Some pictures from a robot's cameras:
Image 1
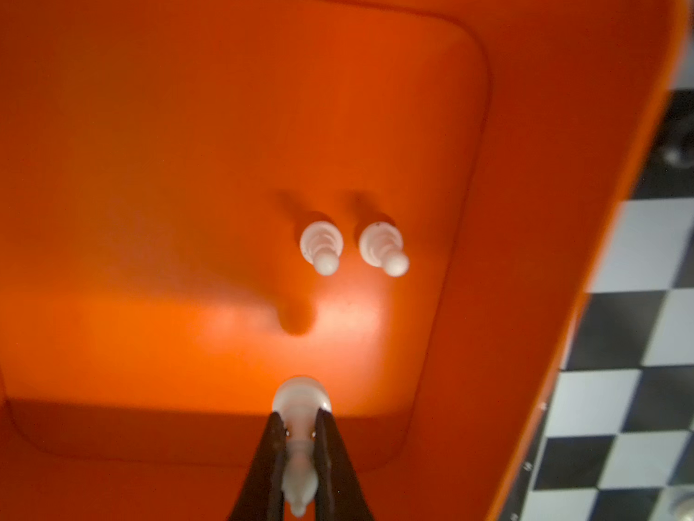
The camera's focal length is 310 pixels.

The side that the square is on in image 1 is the right.
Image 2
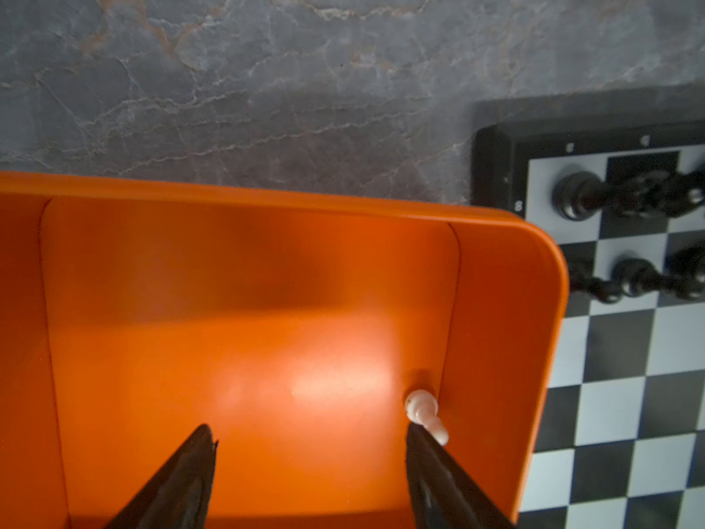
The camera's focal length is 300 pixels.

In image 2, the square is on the right.
